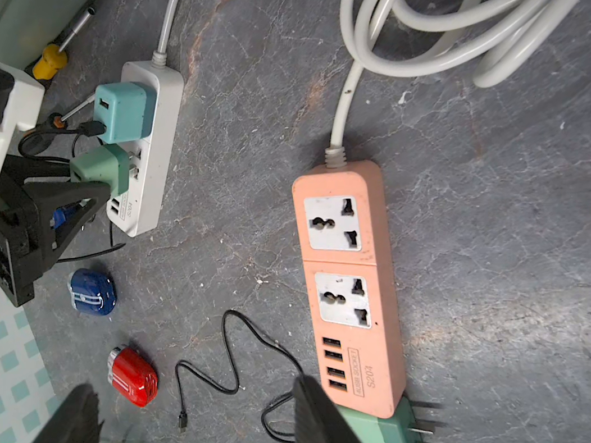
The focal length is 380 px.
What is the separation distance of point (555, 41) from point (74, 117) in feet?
1.402

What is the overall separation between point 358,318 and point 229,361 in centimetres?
17.0

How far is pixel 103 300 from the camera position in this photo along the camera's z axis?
1.415ft

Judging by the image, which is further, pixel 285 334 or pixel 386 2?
pixel 285 334

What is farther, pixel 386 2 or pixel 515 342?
pixel 515 342

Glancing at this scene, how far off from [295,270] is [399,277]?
0.076 meters

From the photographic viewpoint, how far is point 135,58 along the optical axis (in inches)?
13.16

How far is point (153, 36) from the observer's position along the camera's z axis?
0.319 m

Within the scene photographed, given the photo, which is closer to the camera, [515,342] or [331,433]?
[331,433]

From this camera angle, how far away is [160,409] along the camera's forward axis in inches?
18.70

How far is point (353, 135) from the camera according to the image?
0.271m

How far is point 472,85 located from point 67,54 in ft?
1.297

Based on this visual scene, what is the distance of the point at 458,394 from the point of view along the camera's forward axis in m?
0.292

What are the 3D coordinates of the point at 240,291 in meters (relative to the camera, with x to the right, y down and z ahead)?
(-0.053, 0.060, 0.353)

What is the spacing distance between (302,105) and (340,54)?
0.040 m

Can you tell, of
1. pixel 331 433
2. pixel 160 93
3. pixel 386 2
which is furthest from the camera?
pixel 160 93

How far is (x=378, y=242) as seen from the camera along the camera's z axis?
0.262m

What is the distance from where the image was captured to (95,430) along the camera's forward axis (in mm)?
87

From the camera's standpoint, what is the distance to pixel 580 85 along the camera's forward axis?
0.220 meters

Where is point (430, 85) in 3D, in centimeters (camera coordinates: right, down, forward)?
(7.4, -7.4, 24.4)

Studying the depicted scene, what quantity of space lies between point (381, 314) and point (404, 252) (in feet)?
0.137

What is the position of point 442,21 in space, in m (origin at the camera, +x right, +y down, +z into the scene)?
(0.070, -0.095, 0.213)

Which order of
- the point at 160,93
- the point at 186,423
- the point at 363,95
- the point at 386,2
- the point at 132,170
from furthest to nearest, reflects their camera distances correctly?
1. the point at 186,423
2. the point at 132,170
3. the point at 160,93
4. the point at 363,95
5. the point at 386,2
